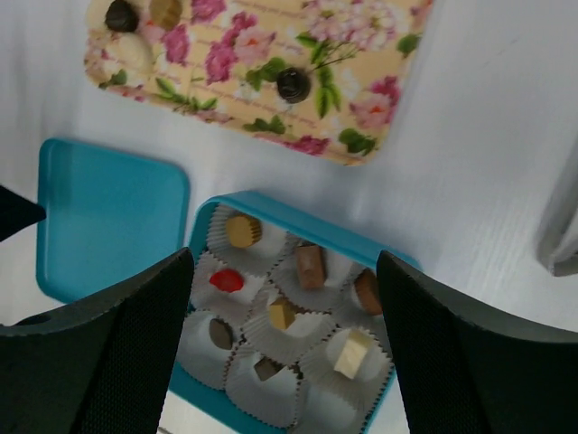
Q1. Would a small leftward step of the gripper, as seen by the wrist camera, shrink its side-to-side gap to the lid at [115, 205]?
A1. yes

Q2. One statement says the lid is right of the image centre; another says it is left. Which should be rejected, the second or the first?
A2. the first

